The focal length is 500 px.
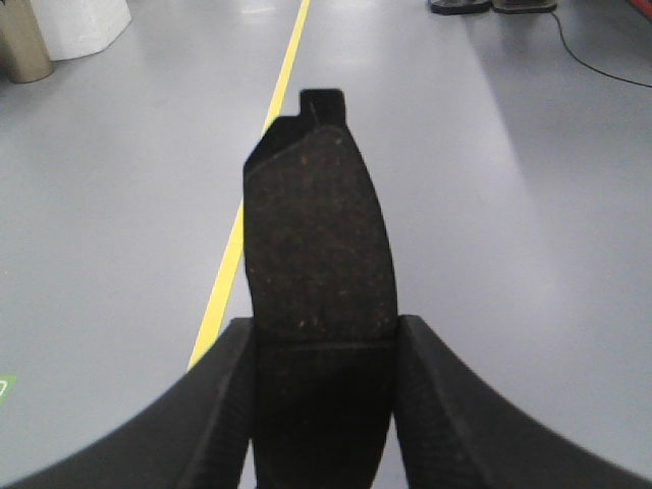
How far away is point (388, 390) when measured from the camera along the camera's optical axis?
0.410 ft

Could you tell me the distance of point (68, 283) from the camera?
1.574 meters

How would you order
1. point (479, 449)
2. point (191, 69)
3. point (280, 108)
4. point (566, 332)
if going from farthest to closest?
point (191, 69)
point (280, 108)
point (566, 332)
point (479, 449)

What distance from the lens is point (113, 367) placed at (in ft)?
4.353

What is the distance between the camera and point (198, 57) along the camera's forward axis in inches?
114.66

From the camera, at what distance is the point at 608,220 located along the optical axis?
1632mm

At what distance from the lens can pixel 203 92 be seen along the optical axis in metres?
2.563

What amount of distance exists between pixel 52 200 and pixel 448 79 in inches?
72.55

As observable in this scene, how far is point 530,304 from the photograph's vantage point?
139.6 cm

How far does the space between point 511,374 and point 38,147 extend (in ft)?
7.005

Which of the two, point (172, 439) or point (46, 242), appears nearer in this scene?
point (172, 439)

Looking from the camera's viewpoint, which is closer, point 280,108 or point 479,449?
point 479,449

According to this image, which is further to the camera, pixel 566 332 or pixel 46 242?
pixel 46 242

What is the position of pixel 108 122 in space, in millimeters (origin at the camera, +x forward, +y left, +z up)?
(2381, 1023, 498)

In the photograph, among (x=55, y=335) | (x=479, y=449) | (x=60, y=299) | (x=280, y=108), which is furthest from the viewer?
(x=280, y=108)

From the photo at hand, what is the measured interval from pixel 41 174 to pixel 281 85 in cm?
117.4

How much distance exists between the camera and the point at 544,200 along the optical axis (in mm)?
1732

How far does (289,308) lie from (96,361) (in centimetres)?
140.1

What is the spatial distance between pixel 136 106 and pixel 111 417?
5.598ft

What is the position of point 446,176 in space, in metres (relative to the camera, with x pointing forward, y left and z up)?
(1.869, -0.448, 0.192)

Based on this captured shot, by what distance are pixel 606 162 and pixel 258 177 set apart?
2.052 m

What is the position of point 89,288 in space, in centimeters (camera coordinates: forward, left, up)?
(154.8, 72.4, -18.5)

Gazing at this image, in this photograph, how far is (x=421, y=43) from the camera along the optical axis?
286.0 cm
